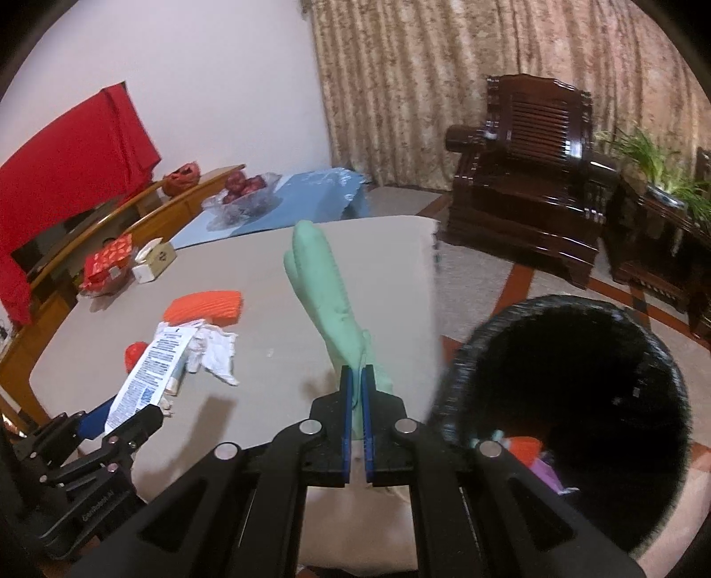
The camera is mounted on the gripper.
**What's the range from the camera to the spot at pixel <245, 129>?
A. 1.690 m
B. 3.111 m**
A

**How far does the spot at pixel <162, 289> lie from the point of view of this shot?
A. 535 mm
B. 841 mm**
A

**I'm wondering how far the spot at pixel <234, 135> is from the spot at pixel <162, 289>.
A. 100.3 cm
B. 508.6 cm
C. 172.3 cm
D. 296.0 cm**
C

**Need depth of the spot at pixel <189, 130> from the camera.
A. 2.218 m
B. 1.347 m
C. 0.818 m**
B

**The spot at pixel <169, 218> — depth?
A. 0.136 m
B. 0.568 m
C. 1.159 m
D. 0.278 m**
C

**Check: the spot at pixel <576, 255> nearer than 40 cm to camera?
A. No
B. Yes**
A

